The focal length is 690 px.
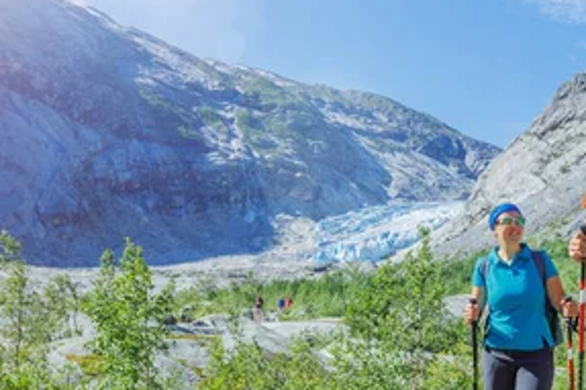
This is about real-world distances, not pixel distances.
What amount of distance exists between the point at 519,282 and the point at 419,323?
503 inches

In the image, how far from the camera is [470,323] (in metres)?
7.09

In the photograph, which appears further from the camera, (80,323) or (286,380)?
(80,323)

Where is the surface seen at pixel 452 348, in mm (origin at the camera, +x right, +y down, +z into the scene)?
(4548, 4355, 19254)

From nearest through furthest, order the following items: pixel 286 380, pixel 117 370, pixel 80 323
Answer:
1. pixel 117 370
2. pixel 286 380
3. pixel 80 323

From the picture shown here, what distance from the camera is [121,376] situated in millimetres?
14582

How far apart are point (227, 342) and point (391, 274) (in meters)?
30.5

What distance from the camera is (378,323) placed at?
63.0ft

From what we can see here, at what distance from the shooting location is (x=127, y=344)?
48.5 feet

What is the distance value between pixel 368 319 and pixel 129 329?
7047mm

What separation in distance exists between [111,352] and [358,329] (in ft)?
23.4

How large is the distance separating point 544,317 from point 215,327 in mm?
50121

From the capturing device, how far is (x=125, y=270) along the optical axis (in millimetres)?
15181

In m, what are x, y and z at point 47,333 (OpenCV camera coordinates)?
(-15.93, 9.17, 47.70)

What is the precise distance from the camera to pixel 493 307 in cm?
686

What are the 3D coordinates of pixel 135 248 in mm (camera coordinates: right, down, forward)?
(-3526, 1218, 16281)

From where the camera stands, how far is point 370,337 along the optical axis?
19257 mm

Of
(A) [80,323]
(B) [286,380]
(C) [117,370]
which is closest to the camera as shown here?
(C) [117,370]

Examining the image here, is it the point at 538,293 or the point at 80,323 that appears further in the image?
the point at 80,323

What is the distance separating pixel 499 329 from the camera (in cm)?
677

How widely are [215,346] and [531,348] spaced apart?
592 inches

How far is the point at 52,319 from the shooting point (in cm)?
5318
